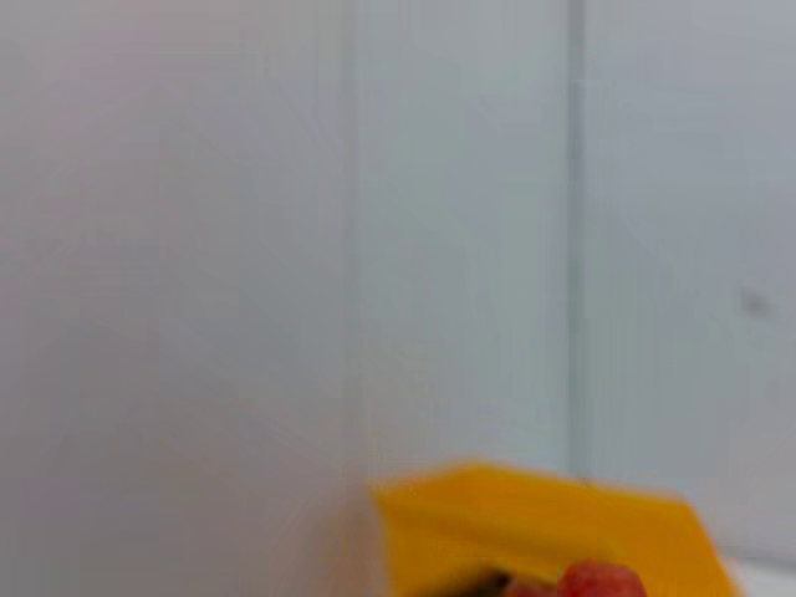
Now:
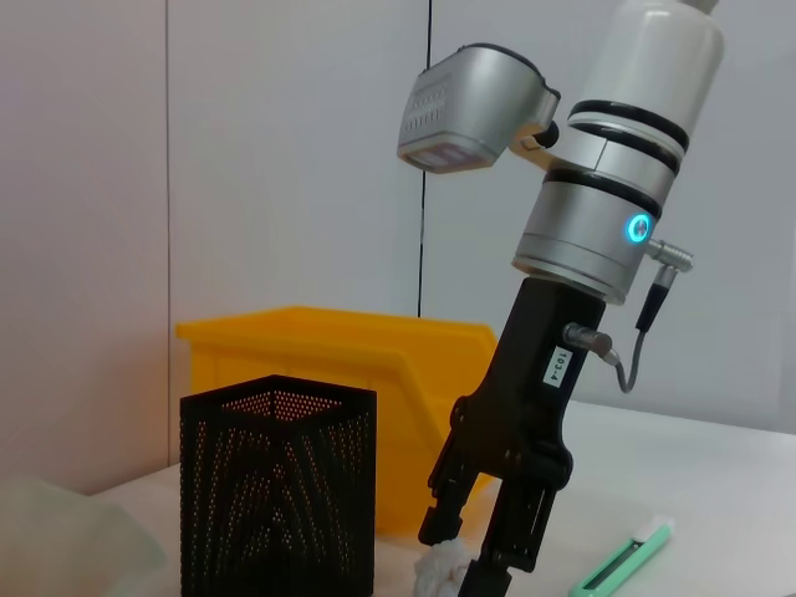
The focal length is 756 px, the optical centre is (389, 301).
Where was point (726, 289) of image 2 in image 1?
out of view
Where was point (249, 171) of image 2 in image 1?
[418, 320]
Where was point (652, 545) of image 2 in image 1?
out of view
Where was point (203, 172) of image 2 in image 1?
[378, 326]
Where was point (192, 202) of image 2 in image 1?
[368, 355]
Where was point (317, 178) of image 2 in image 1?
[477, 322]
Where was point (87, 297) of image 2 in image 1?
[277, 455]
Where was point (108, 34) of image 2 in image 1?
[306, 209]
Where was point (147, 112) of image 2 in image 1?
[334, 275]
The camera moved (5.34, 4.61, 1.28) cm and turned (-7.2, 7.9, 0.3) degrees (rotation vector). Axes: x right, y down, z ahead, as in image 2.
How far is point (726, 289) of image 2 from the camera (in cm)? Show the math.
In image 1: out of view, so can't triangulate
Depth ≈ 77.9 cm
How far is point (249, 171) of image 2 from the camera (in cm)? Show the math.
In image 1: (418, 320)
Lens distortion: small
With the camera's turn undone = (418, 320) rotated by (7.2, -7.9, -0.3) degrees = (313, 225)
Disparity in x = 313 - 249 = 64 px
Pixels from centre = 313 - 389 = -76 px
Depth = (focal length * move right - pixels from centre * move ahead) / disparity = (756 * 5.34 - (-76) * 1.28) / 64 = (4037.04 - (-97.28)) / 64 = 4134.32 / 64 = 64.6 cm
